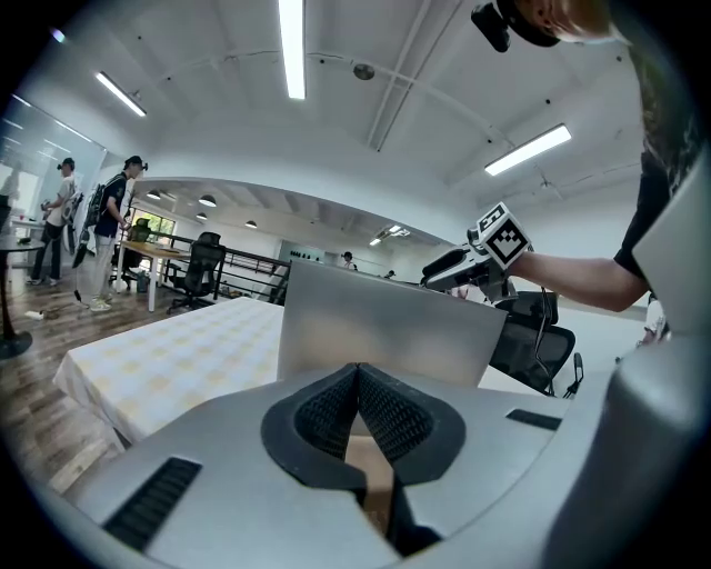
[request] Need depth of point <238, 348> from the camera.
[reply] 0.39 m
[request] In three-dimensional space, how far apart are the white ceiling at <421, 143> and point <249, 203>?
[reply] 5.40 m
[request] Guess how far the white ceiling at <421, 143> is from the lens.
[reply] 2.60 m
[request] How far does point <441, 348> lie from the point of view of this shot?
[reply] 0.23 m
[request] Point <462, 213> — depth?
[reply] 3.51 m
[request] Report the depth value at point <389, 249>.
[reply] 5.78 m
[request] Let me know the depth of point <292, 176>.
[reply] 2.82 m
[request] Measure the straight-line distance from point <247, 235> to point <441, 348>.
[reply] 6.40 m
